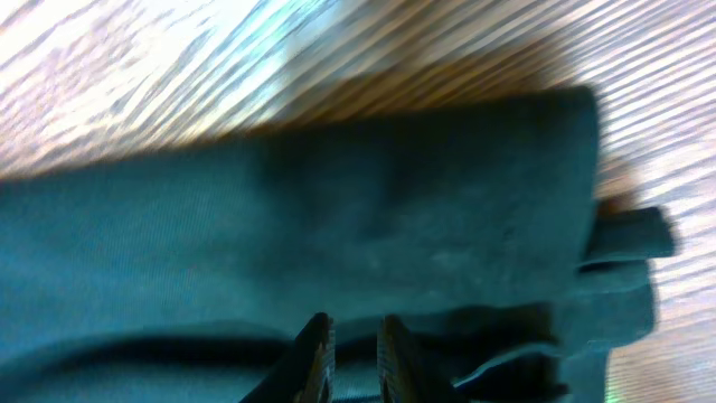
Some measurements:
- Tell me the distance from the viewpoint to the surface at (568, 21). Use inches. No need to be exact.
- 3 inches
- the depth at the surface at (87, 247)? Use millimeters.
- 126 millimeters
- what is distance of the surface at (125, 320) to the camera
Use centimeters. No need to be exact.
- 14 centimeters
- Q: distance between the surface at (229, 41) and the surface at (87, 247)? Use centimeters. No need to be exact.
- 9 centimeters
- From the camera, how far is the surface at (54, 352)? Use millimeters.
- 159 millimeters
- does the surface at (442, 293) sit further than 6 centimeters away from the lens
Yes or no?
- Yes
